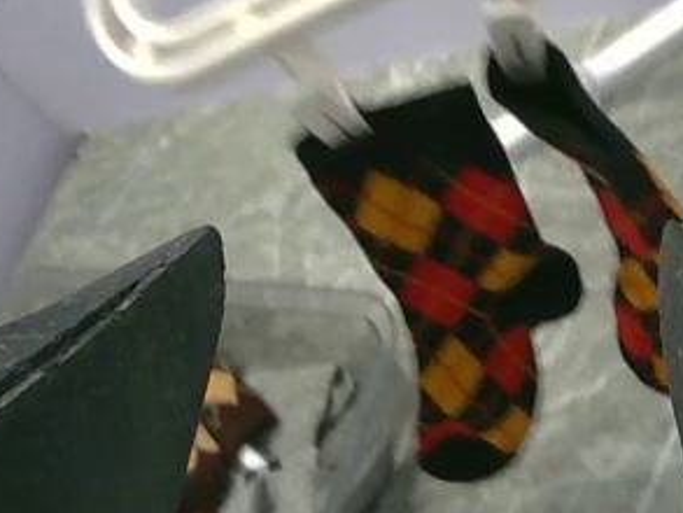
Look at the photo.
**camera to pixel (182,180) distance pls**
Depth: 96.2 centimeters.

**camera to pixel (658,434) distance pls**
Depth: 55.8 centimeters.

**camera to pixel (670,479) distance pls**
Depth: 54.1 centimeters.

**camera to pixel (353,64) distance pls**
Depth: 90.9 centimeters.

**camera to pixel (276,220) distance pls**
Depth: 85.1 centimeters.

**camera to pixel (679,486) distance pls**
Depth: 53.5 centimeters.

